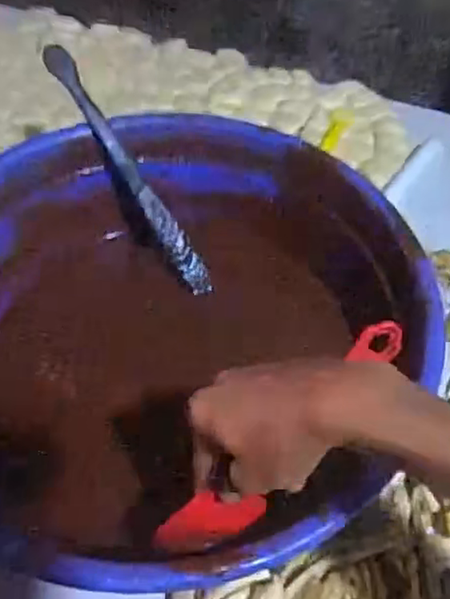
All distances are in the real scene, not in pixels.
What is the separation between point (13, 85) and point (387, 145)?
52.4 centimetres

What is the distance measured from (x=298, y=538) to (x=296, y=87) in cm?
63.8

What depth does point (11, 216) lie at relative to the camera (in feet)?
1.903

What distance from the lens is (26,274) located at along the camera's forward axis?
0.588 m

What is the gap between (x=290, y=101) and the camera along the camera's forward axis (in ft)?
2.724

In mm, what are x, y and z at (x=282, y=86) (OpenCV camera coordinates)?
(78, -289, 850)

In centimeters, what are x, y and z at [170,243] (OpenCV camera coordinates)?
(-5.3, -5.6, 62.3)

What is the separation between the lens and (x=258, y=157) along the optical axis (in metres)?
0.611

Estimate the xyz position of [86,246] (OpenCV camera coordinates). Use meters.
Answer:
(-0.134, -0.052, 0.619)

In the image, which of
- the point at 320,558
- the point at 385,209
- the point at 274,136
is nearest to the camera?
the point at 320,558

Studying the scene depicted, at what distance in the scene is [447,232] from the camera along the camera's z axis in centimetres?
71.4

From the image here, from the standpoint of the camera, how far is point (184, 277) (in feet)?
2.081

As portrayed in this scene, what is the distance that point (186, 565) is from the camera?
1.248ft

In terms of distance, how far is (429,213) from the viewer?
2.367 ft

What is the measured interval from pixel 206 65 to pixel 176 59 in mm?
49

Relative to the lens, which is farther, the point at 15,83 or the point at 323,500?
the point at 15,83

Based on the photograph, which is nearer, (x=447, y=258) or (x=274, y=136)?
(x=274, y=136)

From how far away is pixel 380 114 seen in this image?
0.812m

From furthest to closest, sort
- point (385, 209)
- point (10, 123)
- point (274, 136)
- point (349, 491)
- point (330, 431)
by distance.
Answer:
point (10, 123) → point (274, 136) → point (385, 209) → point (349, 491) → point (330, 431)

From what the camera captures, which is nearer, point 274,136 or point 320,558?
point 320,558

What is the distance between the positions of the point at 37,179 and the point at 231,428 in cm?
37.5

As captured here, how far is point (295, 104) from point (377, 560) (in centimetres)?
57.5

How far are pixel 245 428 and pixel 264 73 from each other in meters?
0.685
